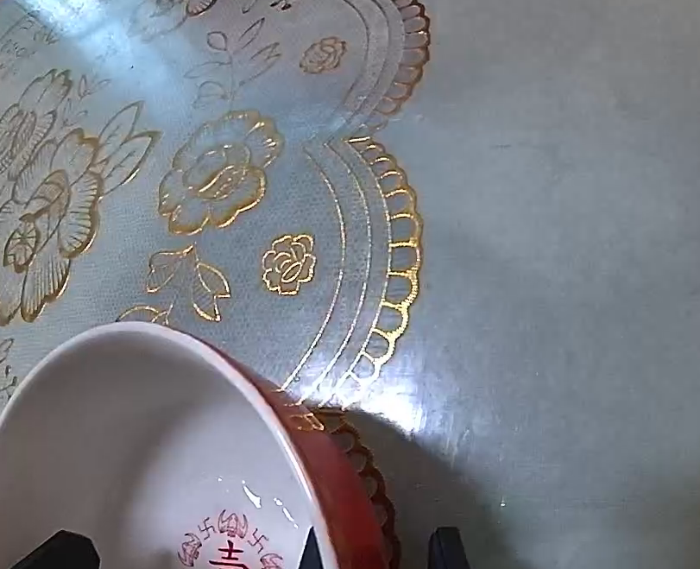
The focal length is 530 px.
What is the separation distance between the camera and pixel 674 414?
10.8 centimetres

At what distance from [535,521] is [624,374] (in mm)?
42

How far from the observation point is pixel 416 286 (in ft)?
0.479

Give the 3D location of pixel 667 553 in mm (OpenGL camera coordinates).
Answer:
(75, -59, -96)

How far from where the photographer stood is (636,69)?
14.6cm

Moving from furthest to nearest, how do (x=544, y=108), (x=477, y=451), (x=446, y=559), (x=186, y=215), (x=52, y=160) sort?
(x=52, y=160), (x=186, y=215), (x=544, y=108), (x=477, y=451), (x=446, y=559)

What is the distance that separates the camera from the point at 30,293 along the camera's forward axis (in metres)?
0.223

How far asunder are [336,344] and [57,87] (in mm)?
284

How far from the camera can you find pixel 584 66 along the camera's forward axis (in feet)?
0.501

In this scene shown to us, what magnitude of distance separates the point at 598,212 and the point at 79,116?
26.5 centimetres

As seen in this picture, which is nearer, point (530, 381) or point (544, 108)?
point (530, 381)

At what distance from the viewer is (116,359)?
0.113 meters

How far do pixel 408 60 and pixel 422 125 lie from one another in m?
0.033

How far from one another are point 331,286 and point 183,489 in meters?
0.072

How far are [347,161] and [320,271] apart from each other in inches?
1.54

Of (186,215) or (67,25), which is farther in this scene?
(67,25)

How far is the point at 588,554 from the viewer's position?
10.4 cm

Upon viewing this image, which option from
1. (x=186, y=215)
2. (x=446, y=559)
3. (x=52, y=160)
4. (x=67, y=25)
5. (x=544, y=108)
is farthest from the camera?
(x=67, y=25)

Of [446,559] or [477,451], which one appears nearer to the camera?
[446,559]

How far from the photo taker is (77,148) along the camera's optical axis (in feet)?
0.823

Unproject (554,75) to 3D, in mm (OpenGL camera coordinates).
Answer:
(64, 71, -155)

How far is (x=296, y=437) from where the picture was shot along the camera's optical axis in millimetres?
82

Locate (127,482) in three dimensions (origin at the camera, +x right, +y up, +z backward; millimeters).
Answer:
(-64, -53, -133)
